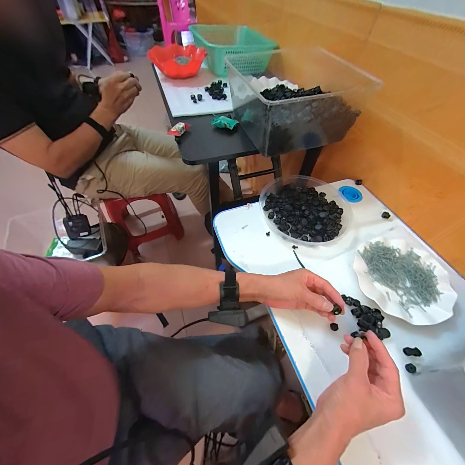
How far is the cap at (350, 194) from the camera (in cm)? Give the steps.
Opposite edges: (342, 186), (358, 202)
True size ~ 6.8 cm
Apparent size = sqrt((358 - 342)**2 + (202 - 186)**2) = 23 px
Focal length ~ 200 px
Distance = focal length * true size / apparent size = 200 * 6.8 / 23 = 59.1 cm
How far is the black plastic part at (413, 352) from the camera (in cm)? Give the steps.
Opposite edges: (402, 351), (421, 352)
True size ~ 3.3 cm
Apparent size = sqrt((421 - 402)**2 + (352 - 351)**2) = 19 px
Distance = focal length * true size / apparent size = 200 * 3.3 / 19 = 34.7 cm
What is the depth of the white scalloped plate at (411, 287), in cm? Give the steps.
Opposite edges: (354, 257), (453, 314)
True size ~ 23.9 cm
Apparent size = sqrt((453 - 354)**2 + (314 - 257)**2) = 114 px
Distance = focal length * true size / apparent size = 200 * 23.9 / 114 = 41.9 cm
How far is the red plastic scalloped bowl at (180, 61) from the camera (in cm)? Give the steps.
Opposite edges: (147, 55), (206, 55)
True size ~ 23.4 cm
Apparent size = 206 - 147 = 59 px
Distance = focal length * true size / apparent size = 200 * 23.4 / 59 = 79.3 cm
